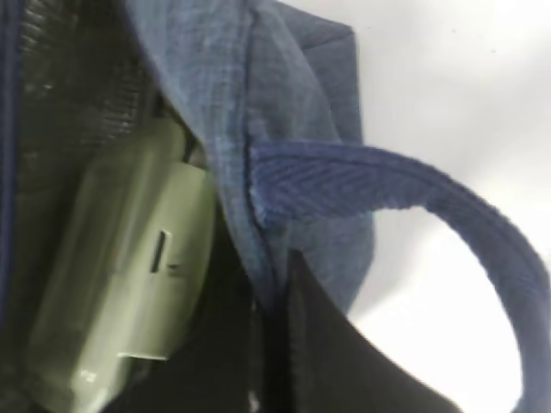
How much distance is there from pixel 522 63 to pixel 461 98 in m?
0.03

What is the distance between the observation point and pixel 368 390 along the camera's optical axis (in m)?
0.06

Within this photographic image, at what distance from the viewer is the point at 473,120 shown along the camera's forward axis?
0.746ft

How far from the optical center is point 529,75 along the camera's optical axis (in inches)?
8.51

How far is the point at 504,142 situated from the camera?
0.730ft

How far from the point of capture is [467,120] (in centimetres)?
22.9

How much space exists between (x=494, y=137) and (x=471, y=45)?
0.05 metres

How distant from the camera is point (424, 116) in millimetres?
237

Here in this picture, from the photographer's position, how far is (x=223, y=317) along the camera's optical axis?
0.276 ft

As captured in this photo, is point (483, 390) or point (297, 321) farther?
point (483, 390)

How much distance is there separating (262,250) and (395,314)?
0.17 meters

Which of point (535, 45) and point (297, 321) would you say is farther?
point (535, 45)

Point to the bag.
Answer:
(275,344)

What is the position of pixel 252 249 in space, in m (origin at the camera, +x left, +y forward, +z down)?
(0.006, 0.101, 0.014)

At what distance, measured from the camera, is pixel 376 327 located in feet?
0.83

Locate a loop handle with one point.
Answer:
(413, 198)

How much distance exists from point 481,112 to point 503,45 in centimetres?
3.5

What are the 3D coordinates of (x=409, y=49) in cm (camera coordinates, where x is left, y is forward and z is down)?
(-7.4, 23.8, -7.9)
